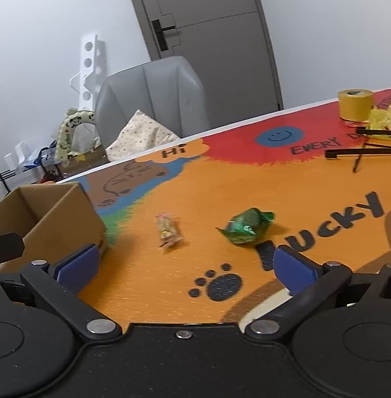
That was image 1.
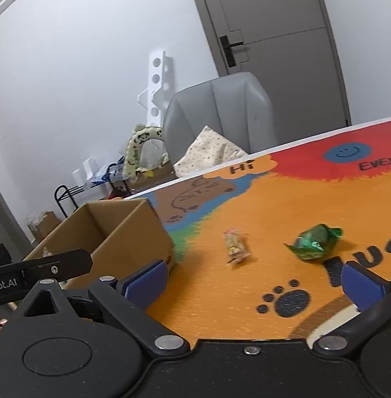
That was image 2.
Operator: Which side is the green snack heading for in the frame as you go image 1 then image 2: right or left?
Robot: Right.
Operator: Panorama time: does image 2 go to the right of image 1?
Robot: No.
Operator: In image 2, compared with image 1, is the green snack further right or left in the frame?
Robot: Right.
